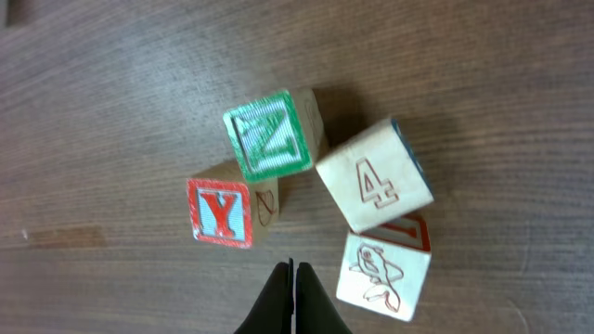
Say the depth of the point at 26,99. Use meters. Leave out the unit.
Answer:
0.192
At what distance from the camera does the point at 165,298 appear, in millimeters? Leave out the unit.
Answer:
200
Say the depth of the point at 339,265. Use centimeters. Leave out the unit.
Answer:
15.0
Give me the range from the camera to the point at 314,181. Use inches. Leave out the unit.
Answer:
5.6
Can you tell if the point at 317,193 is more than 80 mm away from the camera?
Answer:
yep
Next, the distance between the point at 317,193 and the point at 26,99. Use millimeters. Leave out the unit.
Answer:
198
